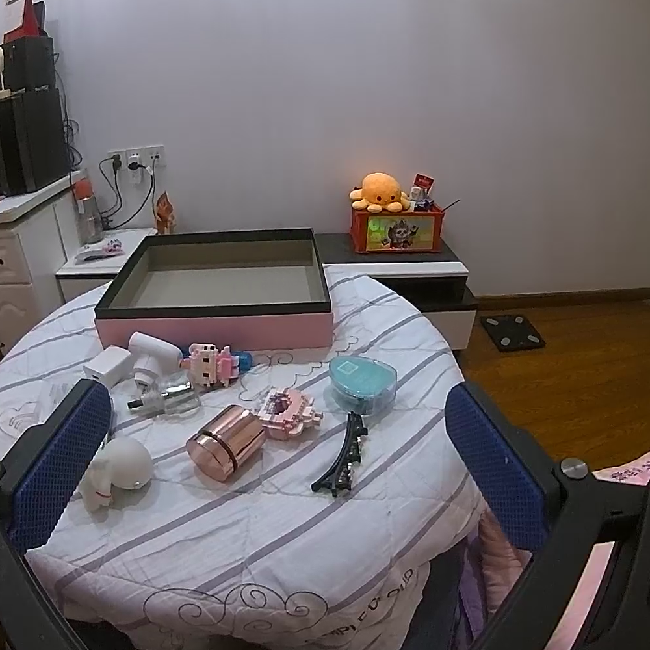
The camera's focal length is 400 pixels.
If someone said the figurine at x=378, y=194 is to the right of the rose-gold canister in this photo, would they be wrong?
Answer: no
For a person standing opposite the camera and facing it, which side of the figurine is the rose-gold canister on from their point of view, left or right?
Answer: right
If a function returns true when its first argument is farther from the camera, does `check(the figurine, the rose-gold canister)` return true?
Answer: yes
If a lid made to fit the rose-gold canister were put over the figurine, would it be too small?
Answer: yes
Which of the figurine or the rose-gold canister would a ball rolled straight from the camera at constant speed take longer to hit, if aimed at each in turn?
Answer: the figurine
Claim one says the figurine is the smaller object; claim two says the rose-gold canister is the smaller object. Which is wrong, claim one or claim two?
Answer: claim one
